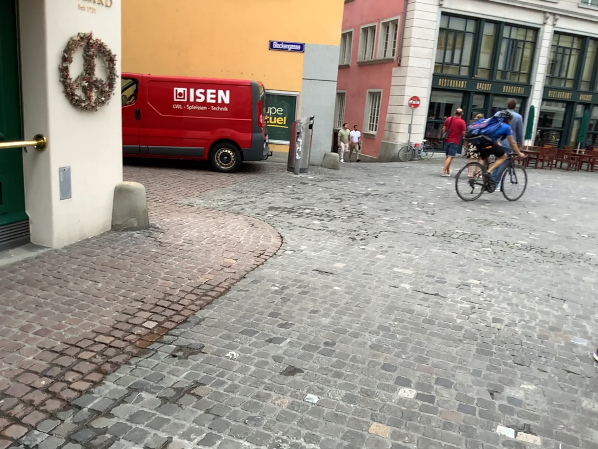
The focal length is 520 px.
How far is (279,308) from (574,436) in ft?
6.63

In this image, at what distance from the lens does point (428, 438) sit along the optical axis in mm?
2369

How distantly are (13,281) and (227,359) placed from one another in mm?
1993

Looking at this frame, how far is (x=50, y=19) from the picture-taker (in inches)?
171

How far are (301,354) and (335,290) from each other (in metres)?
1.17

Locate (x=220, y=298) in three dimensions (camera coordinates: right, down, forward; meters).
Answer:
(-0.60, 0.56, 3.98)

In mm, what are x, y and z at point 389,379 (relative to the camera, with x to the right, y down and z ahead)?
(500, 853, 2879)

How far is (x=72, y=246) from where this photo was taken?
4.85 meters

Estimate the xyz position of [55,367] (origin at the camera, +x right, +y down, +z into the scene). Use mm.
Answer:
(-1334, 780, 2832)

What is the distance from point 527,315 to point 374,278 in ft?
4.09

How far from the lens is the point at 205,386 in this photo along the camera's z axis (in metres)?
2.72

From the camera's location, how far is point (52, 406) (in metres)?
2.48

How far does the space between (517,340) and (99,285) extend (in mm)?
3036

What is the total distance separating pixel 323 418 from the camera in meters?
2.48

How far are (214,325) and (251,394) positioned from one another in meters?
0.91

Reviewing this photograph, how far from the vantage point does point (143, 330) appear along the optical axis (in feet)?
10.9

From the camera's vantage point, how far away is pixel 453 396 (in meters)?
2.74

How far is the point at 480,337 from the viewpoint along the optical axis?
137 inches
